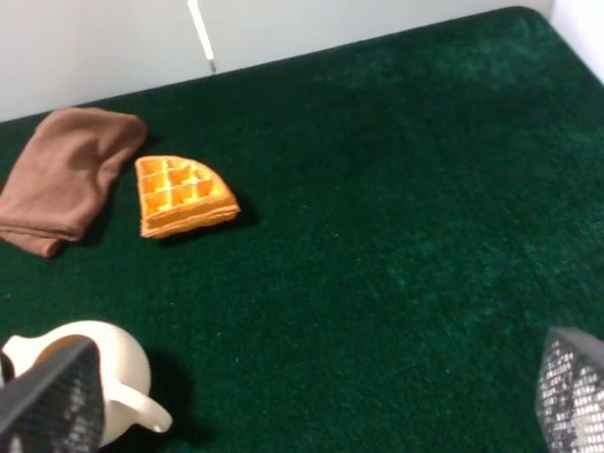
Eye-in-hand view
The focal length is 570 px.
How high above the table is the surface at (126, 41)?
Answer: 5.5 cm
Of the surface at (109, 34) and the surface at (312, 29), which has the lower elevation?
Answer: The surface at (312, 29)
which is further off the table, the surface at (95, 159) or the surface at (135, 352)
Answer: The surface at (135, 352)
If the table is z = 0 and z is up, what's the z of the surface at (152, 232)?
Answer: 1.8 cm
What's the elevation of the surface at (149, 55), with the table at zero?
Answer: 3.3 cm
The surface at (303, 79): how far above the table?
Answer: 0.0 cm
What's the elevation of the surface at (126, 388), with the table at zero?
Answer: 5.4 cm
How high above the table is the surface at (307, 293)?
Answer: 0.0 cm
